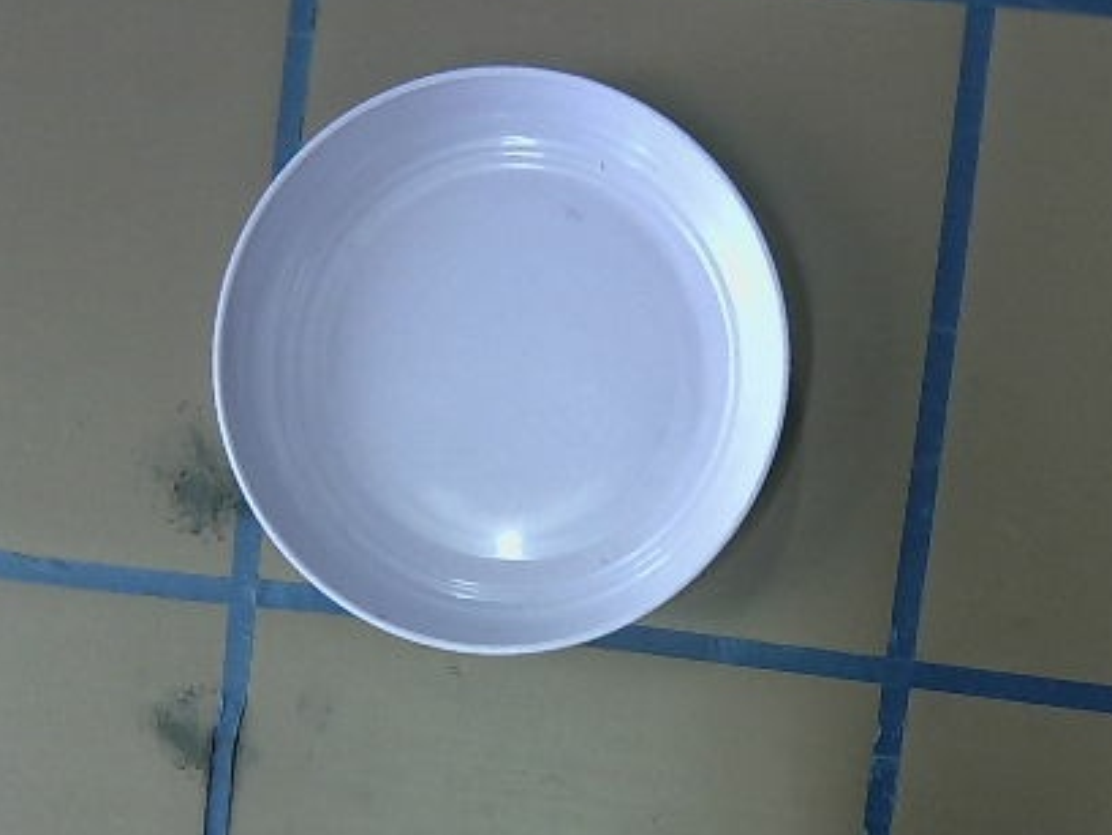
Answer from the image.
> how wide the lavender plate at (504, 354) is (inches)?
7.8 in.
